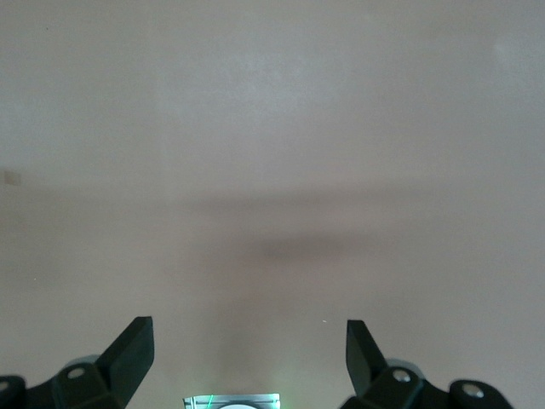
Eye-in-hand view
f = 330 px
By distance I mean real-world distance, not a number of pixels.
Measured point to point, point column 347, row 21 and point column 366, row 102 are 128 millimetres apart.
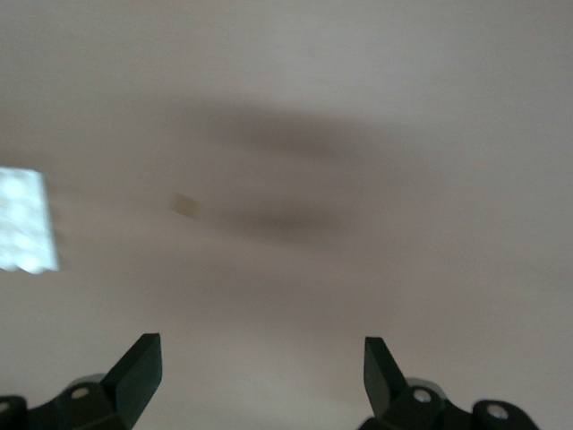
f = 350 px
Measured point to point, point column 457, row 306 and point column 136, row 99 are 433 millimetres apart.
